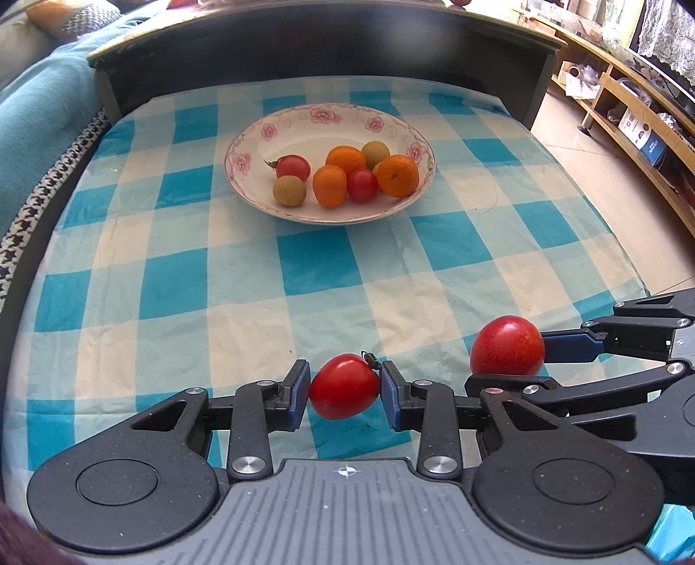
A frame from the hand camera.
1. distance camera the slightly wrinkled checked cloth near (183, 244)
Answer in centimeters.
around 24 centimeters
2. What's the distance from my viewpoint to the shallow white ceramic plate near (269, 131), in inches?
around 11 inches
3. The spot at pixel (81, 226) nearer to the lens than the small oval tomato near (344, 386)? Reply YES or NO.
NO
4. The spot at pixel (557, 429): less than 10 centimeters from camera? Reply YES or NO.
YES
